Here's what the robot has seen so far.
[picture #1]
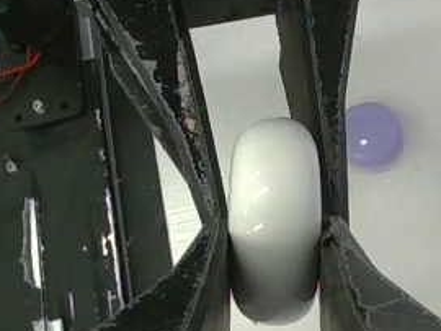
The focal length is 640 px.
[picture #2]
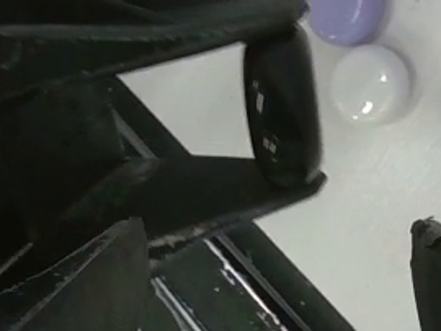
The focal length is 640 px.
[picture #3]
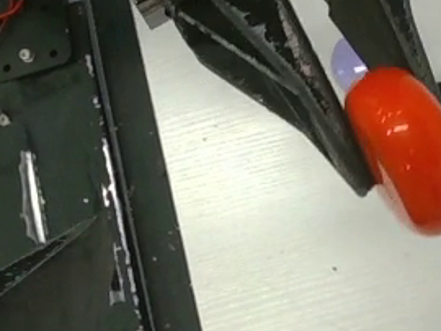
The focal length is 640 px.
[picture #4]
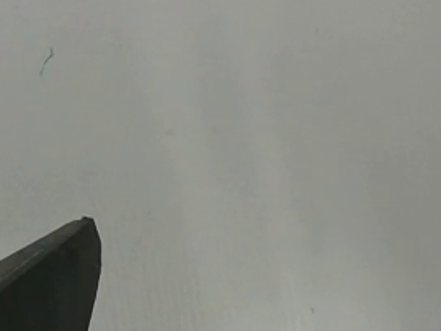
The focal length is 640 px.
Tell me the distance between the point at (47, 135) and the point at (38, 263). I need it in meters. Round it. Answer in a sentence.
It comes to 0.27 m.
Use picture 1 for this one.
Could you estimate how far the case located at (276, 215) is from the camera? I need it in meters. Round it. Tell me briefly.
Approximately 0.13 m.
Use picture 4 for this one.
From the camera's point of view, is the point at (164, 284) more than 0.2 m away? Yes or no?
yes
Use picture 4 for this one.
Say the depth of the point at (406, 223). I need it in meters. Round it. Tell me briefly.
Somewhere near 0.37 m.
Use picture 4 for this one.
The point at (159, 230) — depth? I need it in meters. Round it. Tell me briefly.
0.37 m or so.
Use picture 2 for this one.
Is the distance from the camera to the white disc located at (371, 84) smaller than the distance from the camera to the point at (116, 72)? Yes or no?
no
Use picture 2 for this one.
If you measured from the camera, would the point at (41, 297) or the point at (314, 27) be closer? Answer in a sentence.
That would be the point at (41, 297).
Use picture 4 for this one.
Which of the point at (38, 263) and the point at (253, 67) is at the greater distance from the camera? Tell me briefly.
Probably the point at (253, 67).
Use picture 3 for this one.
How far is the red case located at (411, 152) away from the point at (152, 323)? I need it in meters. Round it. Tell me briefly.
Close to 0.34 m.
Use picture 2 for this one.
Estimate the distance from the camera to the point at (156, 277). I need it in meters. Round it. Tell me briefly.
Around 0.52 m.
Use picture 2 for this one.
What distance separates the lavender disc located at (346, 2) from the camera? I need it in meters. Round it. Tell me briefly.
0.37 m from the camera.
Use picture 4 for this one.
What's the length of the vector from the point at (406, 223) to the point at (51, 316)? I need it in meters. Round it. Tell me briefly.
About 0.29 m, straight-line.
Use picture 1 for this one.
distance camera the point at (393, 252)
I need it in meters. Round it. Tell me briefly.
Roughly 0.44 m.
